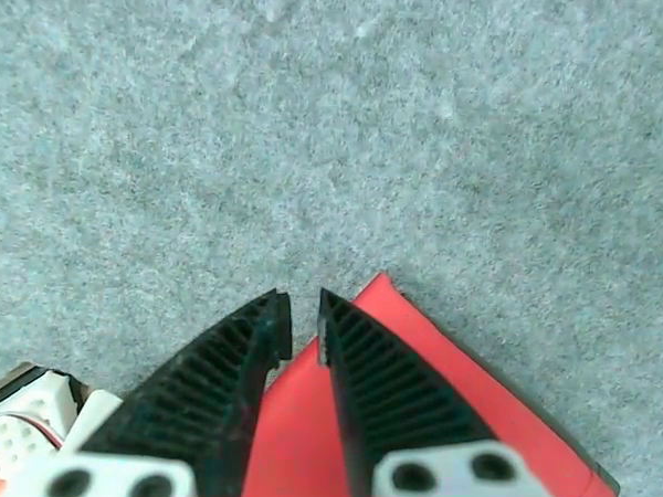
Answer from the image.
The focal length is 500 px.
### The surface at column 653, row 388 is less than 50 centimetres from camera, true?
yes

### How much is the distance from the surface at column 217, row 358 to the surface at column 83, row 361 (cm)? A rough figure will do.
That's roughly 15 centimetres.

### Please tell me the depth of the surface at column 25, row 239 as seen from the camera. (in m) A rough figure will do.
It's 0.21 metres away.

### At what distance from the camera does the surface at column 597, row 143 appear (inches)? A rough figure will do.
Roughly 8 inches from the viewpoint.

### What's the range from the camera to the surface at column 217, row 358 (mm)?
Its depth is about 106 millimetres.

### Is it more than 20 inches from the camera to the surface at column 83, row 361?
no

